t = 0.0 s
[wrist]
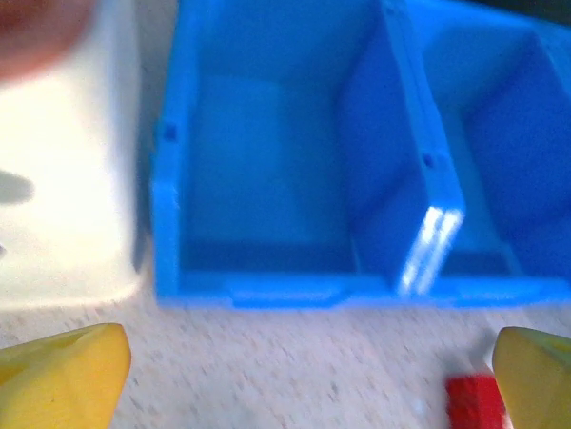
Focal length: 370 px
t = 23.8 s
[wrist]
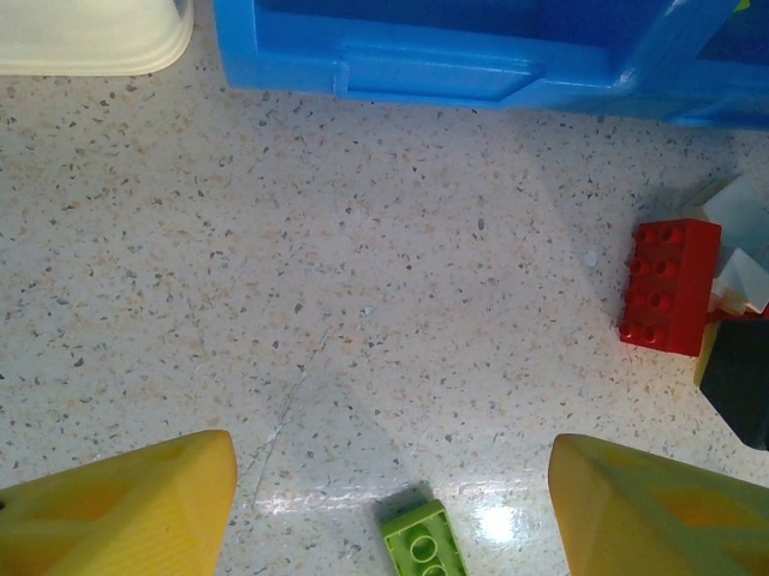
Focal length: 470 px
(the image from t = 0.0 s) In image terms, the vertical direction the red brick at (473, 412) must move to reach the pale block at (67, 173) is up.
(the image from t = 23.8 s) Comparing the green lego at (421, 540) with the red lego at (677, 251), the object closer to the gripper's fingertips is the green lego.
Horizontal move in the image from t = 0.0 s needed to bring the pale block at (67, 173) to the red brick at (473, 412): right.
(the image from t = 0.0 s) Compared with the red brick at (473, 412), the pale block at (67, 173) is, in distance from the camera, closer.
